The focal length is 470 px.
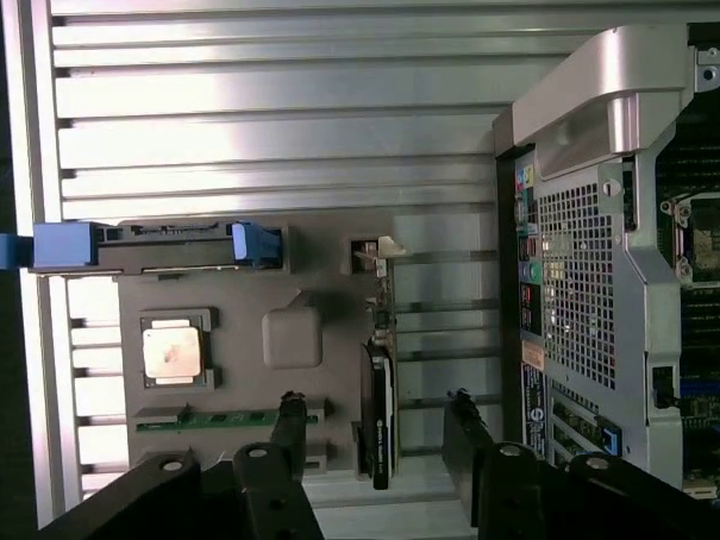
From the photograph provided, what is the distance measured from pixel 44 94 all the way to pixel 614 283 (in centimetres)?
43.0

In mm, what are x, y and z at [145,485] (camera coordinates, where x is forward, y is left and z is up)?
(87, 40, -41)

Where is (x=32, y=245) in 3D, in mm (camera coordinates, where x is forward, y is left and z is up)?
(220, 157, 12)

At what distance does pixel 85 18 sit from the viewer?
0.369m

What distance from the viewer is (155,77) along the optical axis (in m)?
0.370

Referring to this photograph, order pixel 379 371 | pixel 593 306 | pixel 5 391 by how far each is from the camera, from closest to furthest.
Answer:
pixel 593 306, pixel 379 371, pixel 5 391

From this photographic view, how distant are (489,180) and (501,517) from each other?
334 millimetres

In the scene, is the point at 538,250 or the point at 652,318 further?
the point at 538,250

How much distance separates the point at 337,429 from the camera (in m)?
0.377

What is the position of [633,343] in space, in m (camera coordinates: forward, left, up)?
(0.227, -0.133, -0.036)

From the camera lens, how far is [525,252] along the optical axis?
355 millimetres

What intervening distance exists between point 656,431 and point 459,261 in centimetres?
19.3

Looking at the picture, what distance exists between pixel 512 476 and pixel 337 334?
288 mm

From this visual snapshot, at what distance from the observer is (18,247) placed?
213 mm

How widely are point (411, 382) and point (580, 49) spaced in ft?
0.863

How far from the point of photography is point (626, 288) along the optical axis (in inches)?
9.10

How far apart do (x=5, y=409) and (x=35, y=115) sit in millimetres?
1188

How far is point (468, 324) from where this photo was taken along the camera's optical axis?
1.264 feet

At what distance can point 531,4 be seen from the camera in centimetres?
37.6

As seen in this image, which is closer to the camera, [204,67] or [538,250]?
[538,250]

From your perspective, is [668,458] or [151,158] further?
[151,158]

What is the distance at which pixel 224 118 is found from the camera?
0.373 meters

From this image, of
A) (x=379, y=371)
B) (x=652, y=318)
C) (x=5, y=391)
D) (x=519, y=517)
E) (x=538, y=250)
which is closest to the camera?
(x=519, y=517)
